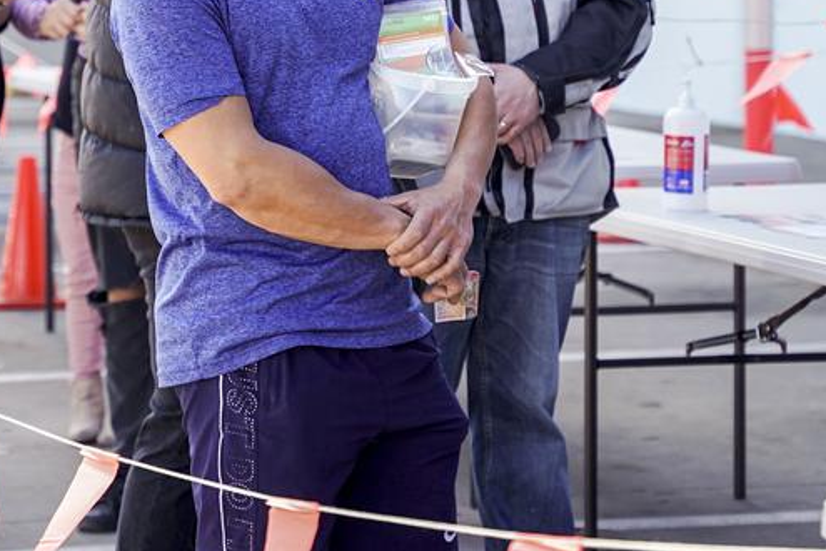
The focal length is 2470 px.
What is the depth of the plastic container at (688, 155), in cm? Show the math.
Opposite edges: (688, 84), (686, 210)
True span ≈ 30.7 cm
Span in pixels = √((688 - 686)² + (210 - 84)²) = 126 px
Distance = focal length · true span / span in pixels = 2470 · 30.7 / 126 = 601.8 cm
